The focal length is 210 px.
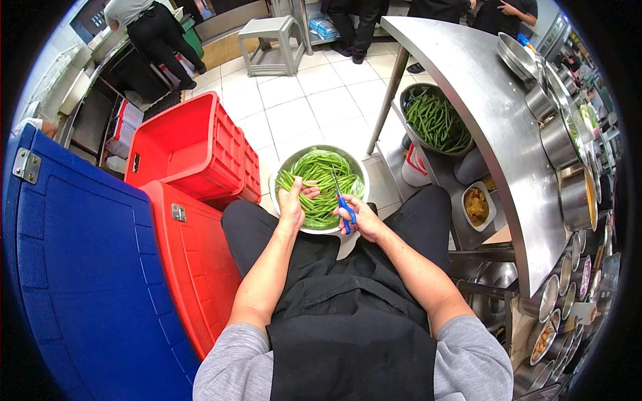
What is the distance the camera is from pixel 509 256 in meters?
0.312

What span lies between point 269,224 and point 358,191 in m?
0.282

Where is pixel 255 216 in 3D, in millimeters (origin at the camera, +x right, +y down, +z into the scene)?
(-162, 32, 535)

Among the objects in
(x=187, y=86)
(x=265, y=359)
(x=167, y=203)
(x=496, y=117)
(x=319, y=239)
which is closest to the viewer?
(x=265, y=359)

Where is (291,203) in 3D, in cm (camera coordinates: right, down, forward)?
(-6.0, -0.3, 50.3)

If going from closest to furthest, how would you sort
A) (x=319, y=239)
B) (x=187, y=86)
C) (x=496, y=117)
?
(x=496, y=117)
(x=319, y=239)
(x=187, y=86)

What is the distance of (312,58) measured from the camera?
4.103ft

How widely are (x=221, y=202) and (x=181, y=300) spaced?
0.641 metres

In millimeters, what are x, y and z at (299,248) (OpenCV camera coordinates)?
(-47, 123, 574)

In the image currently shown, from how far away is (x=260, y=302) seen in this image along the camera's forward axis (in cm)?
41.7

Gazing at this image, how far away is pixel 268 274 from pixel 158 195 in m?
0.372

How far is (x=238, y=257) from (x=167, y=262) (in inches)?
8.00

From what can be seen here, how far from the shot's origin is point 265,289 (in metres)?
0.428

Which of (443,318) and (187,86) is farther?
(187,86)

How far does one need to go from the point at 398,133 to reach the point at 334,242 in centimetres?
68.0

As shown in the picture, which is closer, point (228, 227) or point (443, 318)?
point (443, 318)

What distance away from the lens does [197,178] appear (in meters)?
0.615

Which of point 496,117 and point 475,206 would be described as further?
point 475,206

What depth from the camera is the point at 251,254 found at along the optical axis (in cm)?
50.4

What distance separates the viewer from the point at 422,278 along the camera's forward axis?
0.402m

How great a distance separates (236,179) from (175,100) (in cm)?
119.2

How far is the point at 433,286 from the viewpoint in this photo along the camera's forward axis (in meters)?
0.381

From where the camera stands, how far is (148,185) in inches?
17.13
